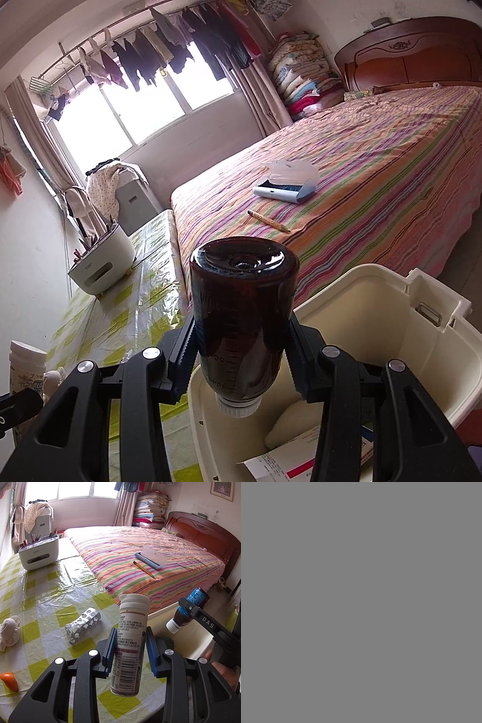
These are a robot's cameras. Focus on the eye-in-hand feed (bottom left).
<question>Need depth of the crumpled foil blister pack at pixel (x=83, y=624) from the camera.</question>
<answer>Its depth is about 23.0 cm.</answer>
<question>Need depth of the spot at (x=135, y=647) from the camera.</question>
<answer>Its depth is about 9.5 cm.</answer>
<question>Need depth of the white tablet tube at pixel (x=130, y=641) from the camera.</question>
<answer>Its depth is about 9.7 cm.</answer>
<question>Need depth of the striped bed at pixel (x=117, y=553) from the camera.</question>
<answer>Its depth is about 56.2 cm.</answer>
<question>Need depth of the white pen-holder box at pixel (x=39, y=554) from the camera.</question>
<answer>Its depth is about 35.8 cm.</answer>
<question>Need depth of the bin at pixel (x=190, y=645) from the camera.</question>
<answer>Its depth is about 34.0 cm.</answer>
